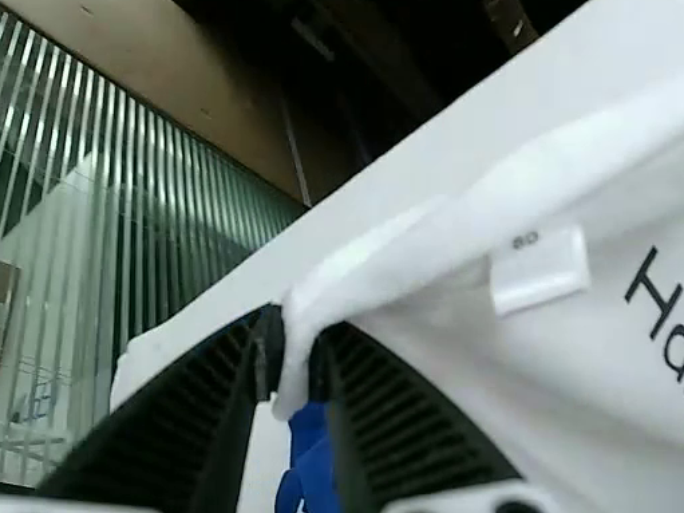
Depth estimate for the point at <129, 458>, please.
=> 0.087m or so.
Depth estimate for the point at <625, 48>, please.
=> 0.470m or so.
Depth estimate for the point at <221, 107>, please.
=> 1.466m or so.
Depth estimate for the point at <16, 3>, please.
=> 1.163m or so.
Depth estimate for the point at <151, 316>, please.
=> 0.981m or so.
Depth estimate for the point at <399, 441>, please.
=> 0.094m or so.
